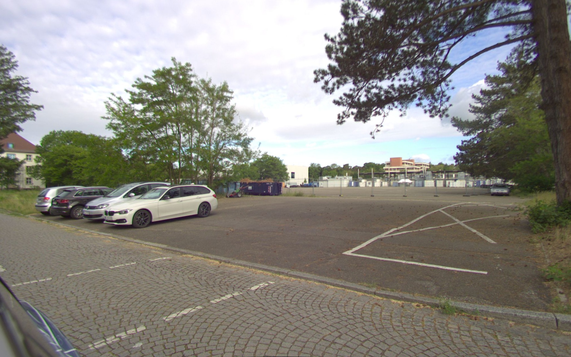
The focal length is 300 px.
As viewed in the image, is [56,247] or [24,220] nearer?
[56,247]

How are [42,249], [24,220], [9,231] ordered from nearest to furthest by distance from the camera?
[42,249]
[9,231]
[24,220]

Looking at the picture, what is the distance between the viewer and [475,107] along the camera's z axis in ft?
140

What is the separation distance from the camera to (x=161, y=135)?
22113 mm

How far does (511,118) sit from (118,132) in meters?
42.2

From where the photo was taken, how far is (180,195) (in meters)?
12.1

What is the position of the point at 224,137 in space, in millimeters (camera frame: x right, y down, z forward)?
(-4735, -3208, 24694)

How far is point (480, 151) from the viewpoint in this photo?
37814 mm

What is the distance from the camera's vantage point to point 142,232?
9913mm

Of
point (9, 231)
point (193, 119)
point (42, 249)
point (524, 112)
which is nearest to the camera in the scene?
point (42, 249)

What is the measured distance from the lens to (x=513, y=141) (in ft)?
110

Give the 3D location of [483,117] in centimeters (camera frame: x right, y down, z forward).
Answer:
(2826, -810, 4146)

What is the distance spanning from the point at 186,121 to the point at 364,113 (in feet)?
43.1

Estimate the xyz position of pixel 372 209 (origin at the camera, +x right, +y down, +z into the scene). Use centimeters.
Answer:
(439, 150, 1422)

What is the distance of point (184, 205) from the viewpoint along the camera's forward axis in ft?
39.3

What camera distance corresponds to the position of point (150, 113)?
21098 millimetres

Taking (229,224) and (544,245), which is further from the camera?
(229,224)

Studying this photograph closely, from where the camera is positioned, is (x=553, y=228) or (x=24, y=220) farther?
(x=24, y=220)

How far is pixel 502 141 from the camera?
115 feet

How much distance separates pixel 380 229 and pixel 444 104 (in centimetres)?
834

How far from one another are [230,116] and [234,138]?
1.83m

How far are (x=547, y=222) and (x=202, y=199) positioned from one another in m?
11.6

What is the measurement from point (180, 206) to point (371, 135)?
8153 millimetres
